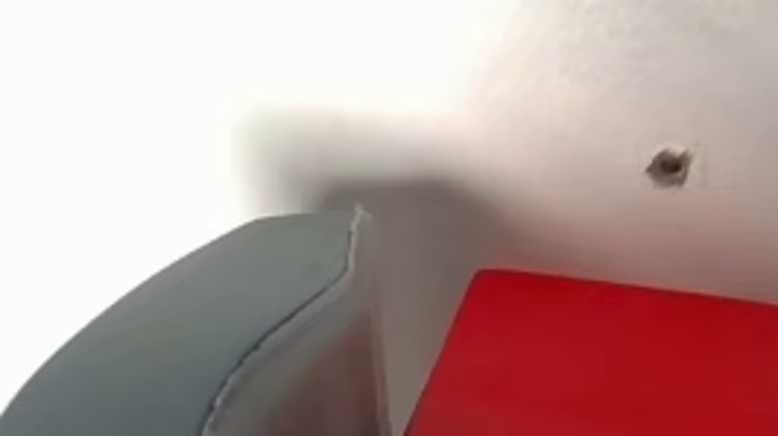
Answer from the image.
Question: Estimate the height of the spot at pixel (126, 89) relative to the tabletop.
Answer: Its height is 0.000 meters.

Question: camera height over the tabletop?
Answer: It's 0.129 meters up.

